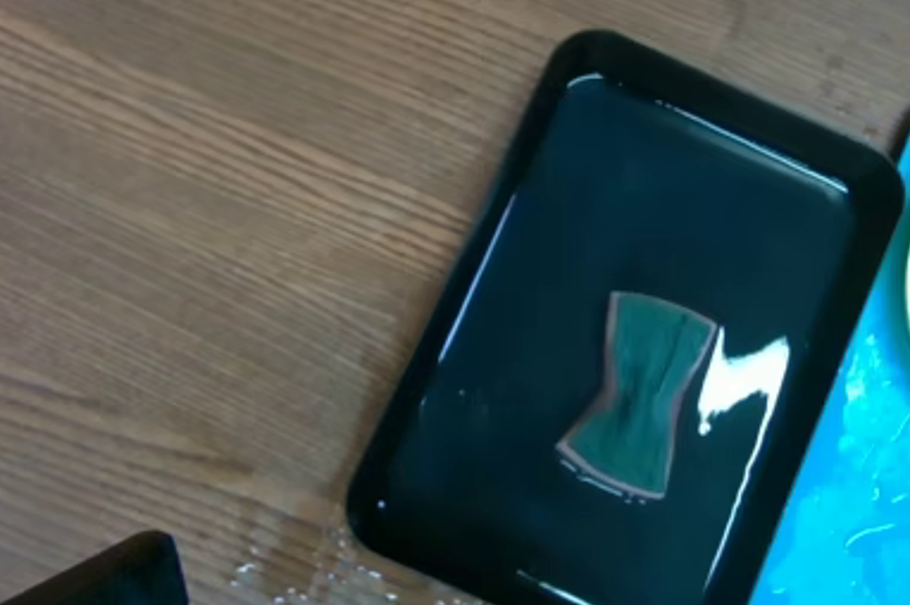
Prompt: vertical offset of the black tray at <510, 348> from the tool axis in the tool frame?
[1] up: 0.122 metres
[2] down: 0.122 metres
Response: 2

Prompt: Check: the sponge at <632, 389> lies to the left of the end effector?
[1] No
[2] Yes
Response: 1

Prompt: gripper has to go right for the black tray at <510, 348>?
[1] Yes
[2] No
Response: 2

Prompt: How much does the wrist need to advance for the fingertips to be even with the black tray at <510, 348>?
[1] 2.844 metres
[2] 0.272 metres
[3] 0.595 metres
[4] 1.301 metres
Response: 2

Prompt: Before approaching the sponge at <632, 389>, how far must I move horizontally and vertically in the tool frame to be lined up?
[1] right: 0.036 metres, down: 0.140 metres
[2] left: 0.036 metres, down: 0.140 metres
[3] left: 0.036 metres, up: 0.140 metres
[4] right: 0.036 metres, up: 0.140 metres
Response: 1

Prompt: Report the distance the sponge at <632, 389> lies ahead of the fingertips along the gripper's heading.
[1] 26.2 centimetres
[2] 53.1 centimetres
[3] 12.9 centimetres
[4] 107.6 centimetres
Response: 1

